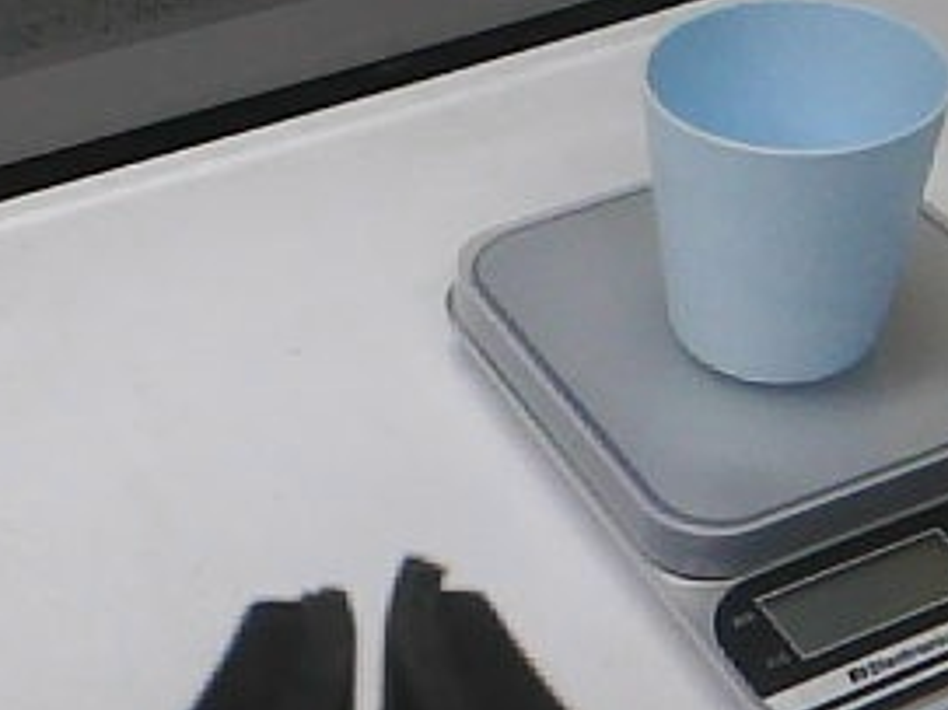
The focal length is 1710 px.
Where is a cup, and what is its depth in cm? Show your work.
Pixel: (795, 110)
Opposite edges: (799, 1), (799, 382)
Size in the image = 382 − 1 = 381 px
Actual size ≈ 10.1 cm
Distance = focal length × actual size ÷ size in the image = 1710 × 10.1 ÷ 381 = 45.3 cm
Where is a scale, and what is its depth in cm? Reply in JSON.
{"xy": [921, 536], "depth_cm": 43.6}
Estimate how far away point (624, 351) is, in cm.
47.9
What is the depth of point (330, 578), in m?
0.470
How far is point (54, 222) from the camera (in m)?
0.617
